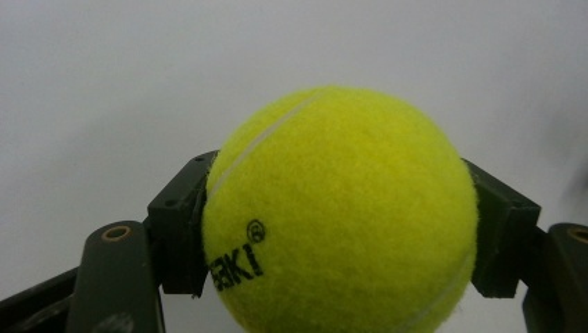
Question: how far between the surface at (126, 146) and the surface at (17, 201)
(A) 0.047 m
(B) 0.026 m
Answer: (A) 0.047 m

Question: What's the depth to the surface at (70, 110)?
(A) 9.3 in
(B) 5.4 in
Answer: (B) 5.4 in

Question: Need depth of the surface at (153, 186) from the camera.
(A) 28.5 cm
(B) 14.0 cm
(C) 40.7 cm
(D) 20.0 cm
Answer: (B) 14.0 cm

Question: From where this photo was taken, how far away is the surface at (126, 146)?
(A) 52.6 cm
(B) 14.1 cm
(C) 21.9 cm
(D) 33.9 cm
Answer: (B) 14.1 cm

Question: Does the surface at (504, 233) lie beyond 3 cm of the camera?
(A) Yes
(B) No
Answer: (A) Yes

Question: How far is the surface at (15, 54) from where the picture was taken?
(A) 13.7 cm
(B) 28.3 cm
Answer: (A) 13.7 cm

